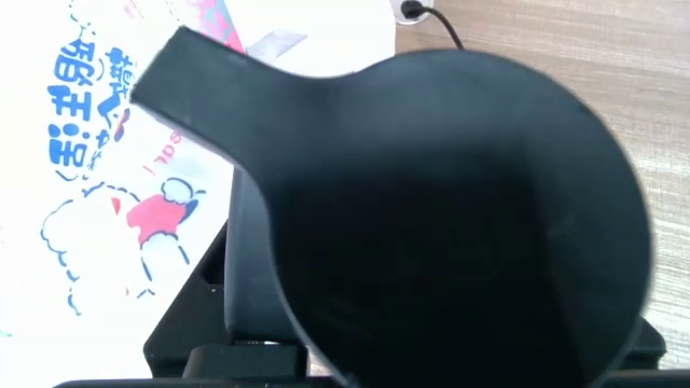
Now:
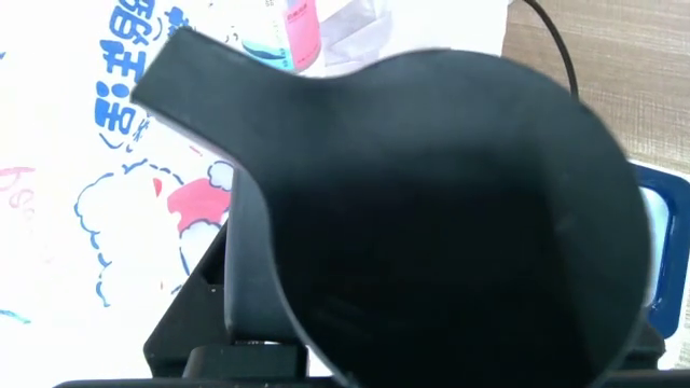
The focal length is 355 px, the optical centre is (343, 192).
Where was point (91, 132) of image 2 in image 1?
[47, 170]
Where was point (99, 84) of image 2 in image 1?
[51, 127]
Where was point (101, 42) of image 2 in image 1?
[49, 88]
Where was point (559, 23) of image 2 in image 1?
[470, 32]
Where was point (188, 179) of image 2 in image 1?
[144, 196]
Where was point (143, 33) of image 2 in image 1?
[87, 75]
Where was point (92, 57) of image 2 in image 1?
[42, 103]
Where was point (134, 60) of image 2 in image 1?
[80, 101]
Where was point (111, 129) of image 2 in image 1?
[66, 165]
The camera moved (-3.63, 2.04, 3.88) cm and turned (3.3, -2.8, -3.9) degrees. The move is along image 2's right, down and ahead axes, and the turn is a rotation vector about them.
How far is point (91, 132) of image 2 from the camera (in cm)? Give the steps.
Match in image 1: (47, 170)
Lens distortion: small
Corrected for the turn = (47, 170) rotated by (-3.3, 2.8, 3.9) degrees = (78, 172)
Parallax in y = 172 - 132 = 40 px
Pixels from centre = 172 - 192 = -20 px
Depth = (focal length * move down - pixels from centre * move ahead) / parallax = (355 * 2.04 - (-20) * 3.88) / 40 = (724.2 - (-77.6)) / 40 = 801.8 / 40 = 20.0 cm
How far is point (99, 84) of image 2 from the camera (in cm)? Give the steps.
Match in image 1: (51, 127)
Lens distortion: small
Corrected for the turn = (51, 127) rotated by (-3.3, 2.8, 3.9) degrees = (86, 132)
Parallax in y = 132 - 84 = 48 px
Pixels from centre = 132 - 192 = -60 px
Depth = (focal length * move down - pixels from centre * move ahead) / parallax = (355 * 2.04 - (-60) * 3.88) / 48 = (724.2 - (-232.8)) / 48 = 957 / 48 = 19.9 cm
